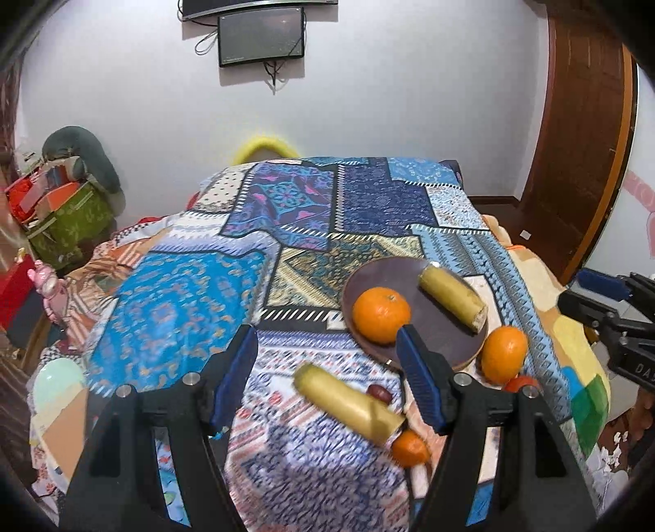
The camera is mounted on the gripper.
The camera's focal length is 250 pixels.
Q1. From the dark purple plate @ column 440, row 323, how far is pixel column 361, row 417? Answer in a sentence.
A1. Measured in 3D, the distance from the dark purple plate @ column 440, row 323 to pixel column 361, row 417 is 6.3 in.

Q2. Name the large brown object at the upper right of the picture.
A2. A wooden door

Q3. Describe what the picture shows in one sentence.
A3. Black gripper jaws reach over a colourful patchwork cloth holding a dark plate, several orange fruits and two yellowish cylindrical objects, with a pale wall and a brown door behind.

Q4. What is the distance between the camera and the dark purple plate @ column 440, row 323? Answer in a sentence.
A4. Looking through the camera, the dark purple plate @ column 440, row 323 is about 11.3 in away.

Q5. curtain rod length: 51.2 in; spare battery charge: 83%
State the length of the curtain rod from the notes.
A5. 51.2 in

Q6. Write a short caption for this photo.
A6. Plate and fruit on a patchwork cloth

